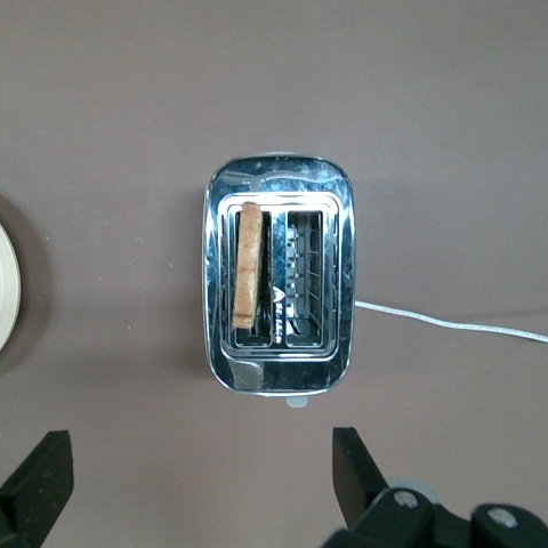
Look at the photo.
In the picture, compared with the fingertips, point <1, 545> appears lower.
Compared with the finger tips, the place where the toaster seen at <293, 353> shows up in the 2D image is higher.
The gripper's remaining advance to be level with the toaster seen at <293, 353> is 28.6 cm.
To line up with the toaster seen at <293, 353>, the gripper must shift right.
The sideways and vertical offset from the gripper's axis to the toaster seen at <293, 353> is 7.7 cm right and 5.3 cm down.
